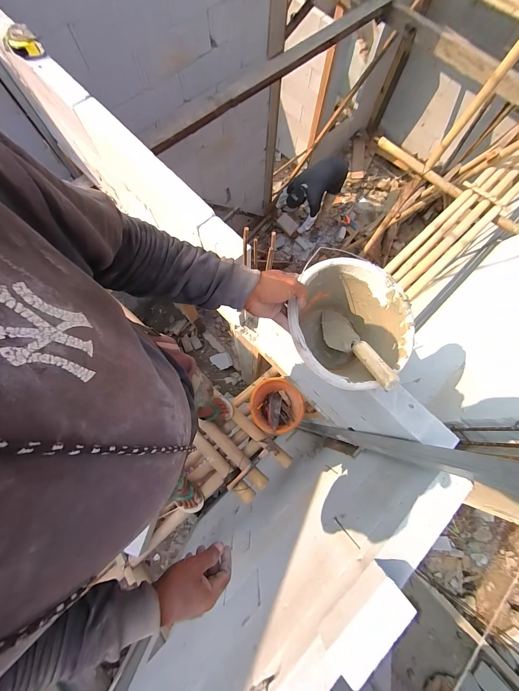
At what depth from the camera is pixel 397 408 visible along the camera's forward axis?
0.65 meters

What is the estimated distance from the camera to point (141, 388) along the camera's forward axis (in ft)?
0.86

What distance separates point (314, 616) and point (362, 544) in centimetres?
17.8

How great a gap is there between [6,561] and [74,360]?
120 millimetres

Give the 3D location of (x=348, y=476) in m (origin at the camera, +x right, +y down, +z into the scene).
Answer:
(0.322, 0.475, 0.953)

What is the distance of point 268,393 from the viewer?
1408mm

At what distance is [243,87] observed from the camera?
6.470ft

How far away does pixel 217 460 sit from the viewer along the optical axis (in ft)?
4.42

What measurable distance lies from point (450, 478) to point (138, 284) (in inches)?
30.25

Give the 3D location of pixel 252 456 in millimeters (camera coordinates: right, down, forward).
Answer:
(-35, 556, 1315)

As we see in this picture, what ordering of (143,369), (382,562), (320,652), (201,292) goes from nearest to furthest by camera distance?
(143,369) < (201,292) < (320,652) < (382,562)

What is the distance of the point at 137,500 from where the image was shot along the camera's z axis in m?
0.27

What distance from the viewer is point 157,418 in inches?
11.32

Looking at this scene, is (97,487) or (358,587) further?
(358,587)

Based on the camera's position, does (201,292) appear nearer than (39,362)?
No

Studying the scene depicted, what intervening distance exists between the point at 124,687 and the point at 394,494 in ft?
4.43

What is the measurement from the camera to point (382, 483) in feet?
2.46

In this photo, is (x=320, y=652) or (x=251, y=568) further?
(x=251, y=568)

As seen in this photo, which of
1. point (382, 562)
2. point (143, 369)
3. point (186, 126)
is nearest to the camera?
point (143, 369)

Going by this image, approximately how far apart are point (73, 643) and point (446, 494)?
708 mm

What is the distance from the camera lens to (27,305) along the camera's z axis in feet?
0.52

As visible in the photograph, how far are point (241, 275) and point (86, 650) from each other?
0.53 meters

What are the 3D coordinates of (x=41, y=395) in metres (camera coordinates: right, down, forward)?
(-0.133, 0.031, 0.160)
